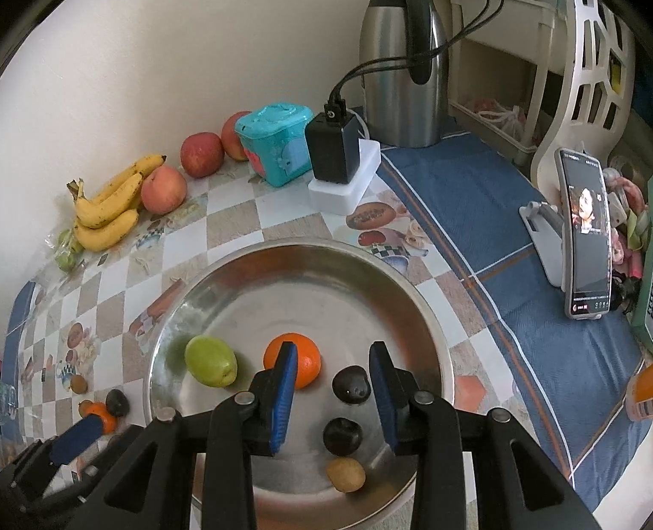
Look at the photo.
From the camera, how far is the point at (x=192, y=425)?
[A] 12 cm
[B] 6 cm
[B] 6 cm
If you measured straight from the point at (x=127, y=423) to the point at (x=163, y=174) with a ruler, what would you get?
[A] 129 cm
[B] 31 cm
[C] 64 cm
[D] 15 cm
[B] 31 cm
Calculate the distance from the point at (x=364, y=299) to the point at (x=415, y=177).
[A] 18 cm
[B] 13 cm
[A] 18 cm
